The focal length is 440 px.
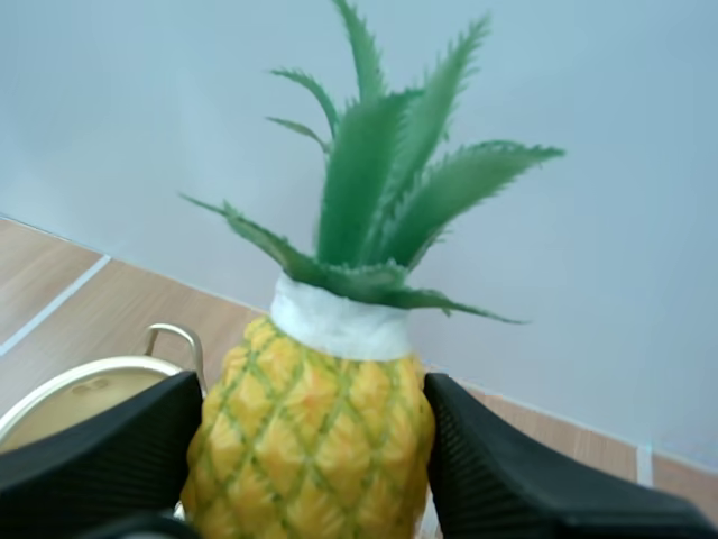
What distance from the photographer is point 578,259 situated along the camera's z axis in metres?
0.274

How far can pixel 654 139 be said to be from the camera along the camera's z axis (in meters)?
0.207

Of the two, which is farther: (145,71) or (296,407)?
(145,71)

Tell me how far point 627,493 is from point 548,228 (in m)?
0.228

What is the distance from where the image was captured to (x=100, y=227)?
49.8 centimetres

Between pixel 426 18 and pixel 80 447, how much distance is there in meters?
0.218

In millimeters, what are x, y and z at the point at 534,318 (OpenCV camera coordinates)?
(130, 33, 327)

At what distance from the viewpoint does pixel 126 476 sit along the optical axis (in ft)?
0.274

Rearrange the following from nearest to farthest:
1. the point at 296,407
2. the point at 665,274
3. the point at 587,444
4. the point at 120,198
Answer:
1. the point at 296,407
2. the point at 665,274
3. the point at 587,444
4. the point at 120,198

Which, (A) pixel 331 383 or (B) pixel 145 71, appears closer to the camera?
(A) pixel 331 383

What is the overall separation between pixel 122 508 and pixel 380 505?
50mm

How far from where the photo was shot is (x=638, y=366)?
32.0 centimetres

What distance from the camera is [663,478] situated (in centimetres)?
37.5

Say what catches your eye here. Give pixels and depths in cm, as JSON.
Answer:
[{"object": "pot", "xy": [67, 398], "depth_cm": 33.5}, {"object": "pineapple", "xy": [311, 431], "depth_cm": 8.5}]

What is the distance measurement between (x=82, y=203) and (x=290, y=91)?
33.7 centimetres

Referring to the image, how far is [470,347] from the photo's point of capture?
1.262ft

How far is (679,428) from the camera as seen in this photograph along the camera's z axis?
0.353 m

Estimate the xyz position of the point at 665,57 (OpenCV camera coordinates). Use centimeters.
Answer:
(12.9, -9.2, 18.3)
